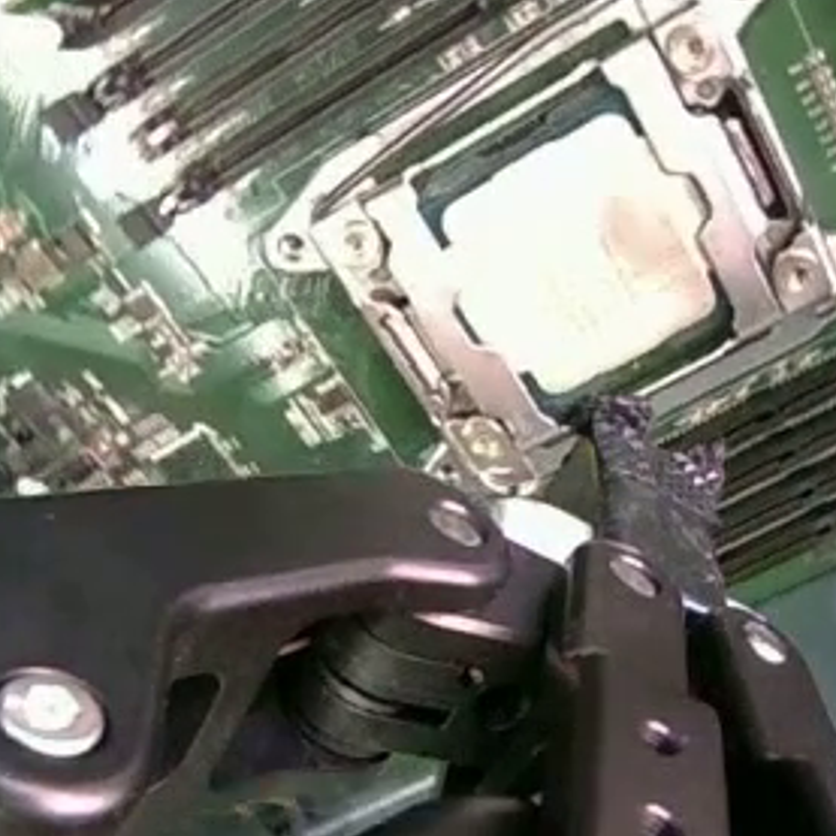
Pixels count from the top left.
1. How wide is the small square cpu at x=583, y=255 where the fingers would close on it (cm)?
4.7 cm
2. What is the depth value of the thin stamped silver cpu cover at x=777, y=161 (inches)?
8.4 in
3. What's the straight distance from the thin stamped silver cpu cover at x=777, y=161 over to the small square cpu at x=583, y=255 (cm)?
3.8 cm
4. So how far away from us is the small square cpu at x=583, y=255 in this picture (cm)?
22.1 cm
